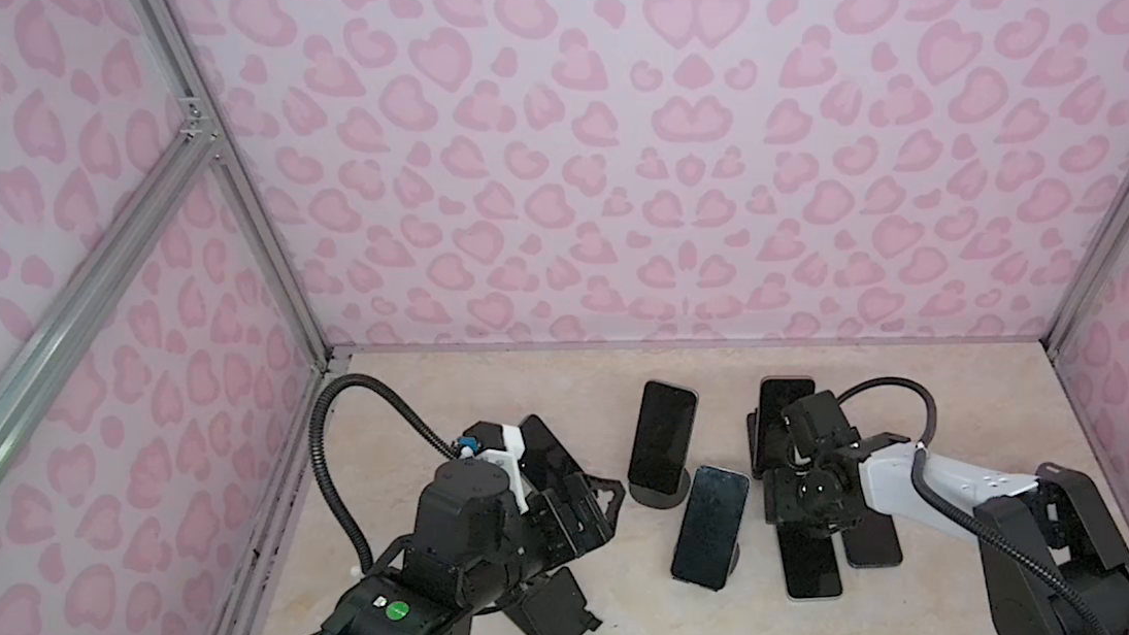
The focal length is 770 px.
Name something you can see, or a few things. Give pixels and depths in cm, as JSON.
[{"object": "back middle green phone", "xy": [665, 414], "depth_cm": 96.8}, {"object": "round stand", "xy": [654, 497], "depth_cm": 103.5}, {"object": "aluminium diagonal frame bar", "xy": [194, 157], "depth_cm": 88.3}, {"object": "black folding stand", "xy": [756, 467], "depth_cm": 107.4}, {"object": "centre green phone on stand", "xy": [715, 508], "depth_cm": 94.0}]
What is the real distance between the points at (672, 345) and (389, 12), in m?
0.606
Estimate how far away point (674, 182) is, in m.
1.049
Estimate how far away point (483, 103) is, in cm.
95.6
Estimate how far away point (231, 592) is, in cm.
100.8
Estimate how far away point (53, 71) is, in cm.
72.8
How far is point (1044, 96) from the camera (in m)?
0.961
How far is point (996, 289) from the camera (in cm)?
119.8
